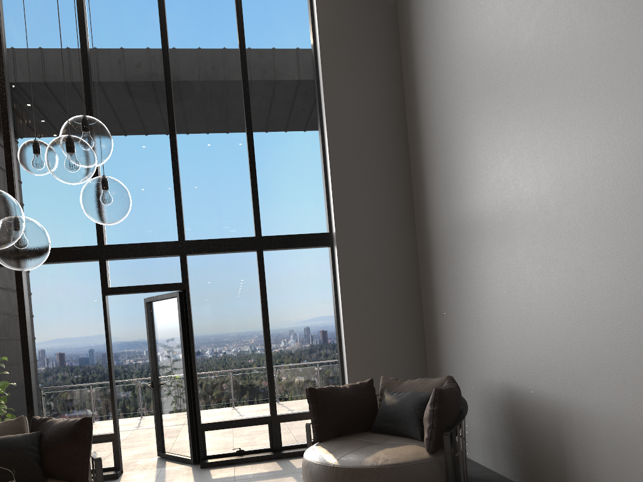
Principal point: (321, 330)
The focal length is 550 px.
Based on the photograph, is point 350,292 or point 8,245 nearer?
point 8,245

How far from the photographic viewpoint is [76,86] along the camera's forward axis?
6049mm

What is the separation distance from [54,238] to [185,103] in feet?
6.88

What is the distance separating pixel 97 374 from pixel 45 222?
5.74ft

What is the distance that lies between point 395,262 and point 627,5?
3631 mm

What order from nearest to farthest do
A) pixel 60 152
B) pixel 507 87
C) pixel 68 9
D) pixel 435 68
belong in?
pixel 60 152 < pixel 507 87 < pixel 435 68 < pixel 68 9

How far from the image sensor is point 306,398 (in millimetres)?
6436

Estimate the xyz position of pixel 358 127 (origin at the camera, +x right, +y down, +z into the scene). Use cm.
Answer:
(43, -232, 630)

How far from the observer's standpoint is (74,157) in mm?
2089

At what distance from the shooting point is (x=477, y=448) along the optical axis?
5.25 meters

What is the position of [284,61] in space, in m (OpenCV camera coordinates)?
(-0.43, -3.15, 6.43)

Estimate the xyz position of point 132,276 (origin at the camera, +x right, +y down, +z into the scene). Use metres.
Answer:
(-2.10, -0.60, 6.13)

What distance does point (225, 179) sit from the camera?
631 cm

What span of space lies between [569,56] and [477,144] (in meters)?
1.32

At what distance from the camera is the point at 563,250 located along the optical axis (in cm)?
367

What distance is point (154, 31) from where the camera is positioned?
619 centimetres

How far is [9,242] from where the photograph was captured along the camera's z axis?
211 centimetres

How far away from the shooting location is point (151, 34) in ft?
20.3

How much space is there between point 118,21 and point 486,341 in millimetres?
5289

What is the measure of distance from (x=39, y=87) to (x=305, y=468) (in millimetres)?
5010

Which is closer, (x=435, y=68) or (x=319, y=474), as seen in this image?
(x=319, y=474)

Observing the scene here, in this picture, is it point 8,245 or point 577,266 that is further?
point 577,266

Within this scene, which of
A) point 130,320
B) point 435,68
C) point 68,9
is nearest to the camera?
point 435,68
